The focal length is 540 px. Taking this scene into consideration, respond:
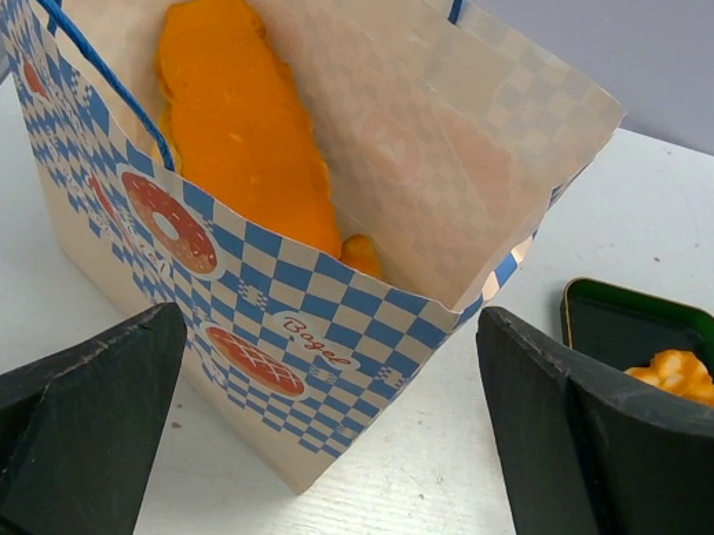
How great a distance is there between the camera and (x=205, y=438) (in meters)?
0.386

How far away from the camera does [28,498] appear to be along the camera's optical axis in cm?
7.7

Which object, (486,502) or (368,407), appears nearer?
(368,407)

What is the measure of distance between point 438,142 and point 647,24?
0.457m

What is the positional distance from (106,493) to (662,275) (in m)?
0.625

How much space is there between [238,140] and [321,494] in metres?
0.252

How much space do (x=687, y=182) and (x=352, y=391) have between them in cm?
66.1

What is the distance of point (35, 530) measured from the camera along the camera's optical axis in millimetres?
78

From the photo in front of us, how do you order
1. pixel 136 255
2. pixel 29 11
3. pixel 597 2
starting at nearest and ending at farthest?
1. pixel 29 11
2. pixel 136 255
3. pixel 597 2

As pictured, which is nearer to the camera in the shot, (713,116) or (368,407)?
(368,407)

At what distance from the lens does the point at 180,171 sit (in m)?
0.348

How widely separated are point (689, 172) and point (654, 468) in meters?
0.774

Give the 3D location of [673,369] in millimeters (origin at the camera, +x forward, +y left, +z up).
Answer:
(486, -283, -91)

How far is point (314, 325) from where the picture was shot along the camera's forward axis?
19.1 cm

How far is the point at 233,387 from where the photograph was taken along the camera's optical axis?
0.293 metres

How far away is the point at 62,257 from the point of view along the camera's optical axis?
16.92 inches

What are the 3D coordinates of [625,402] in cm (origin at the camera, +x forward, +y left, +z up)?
(8.2, -4.0, -2.0)

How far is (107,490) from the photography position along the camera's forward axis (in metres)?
0.103

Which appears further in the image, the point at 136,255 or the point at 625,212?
the point at 625,212

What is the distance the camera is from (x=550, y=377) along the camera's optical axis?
0.325ft

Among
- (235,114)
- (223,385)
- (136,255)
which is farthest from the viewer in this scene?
(235,114)

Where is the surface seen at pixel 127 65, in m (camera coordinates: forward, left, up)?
(0.347, 0.151, 0.133)

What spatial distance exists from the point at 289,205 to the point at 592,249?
0.383 metres
